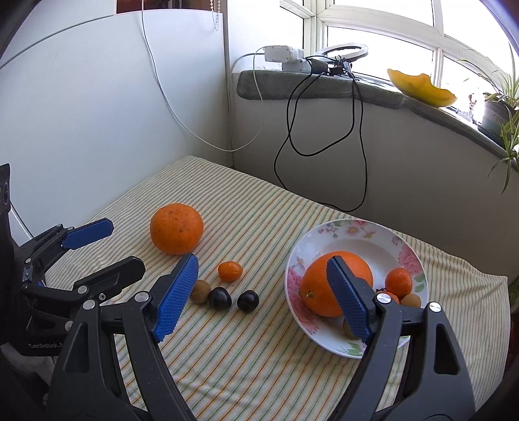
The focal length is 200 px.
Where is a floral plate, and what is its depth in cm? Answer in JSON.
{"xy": [363, 236], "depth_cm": 23.9}
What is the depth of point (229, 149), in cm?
63.0
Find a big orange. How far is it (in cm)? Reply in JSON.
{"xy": [177, 228], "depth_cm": 23.0}
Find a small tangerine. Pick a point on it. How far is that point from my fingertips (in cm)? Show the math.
Where the fingertips would meet: at (262, 259), depth: about 12.9 cm
Small tangerine: at (229, 270), depth: about 21.5 cm
Forward = object depth - fingertip depth = 21.5 - 12.9 = 8.6 cm
Right of the fingertips: about -3.6 cm
Down from the fingertips: about 3.8 cm
Distance = sqrt(forward^2 + right^2 + down^2) = sqrt(8.6^2 + (-3.6)^2 + 3.8^2) = 10.1 cm
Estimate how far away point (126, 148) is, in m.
0.341
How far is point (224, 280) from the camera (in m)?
0.218
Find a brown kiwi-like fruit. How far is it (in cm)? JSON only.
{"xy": [200, 291], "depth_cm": 19.3}
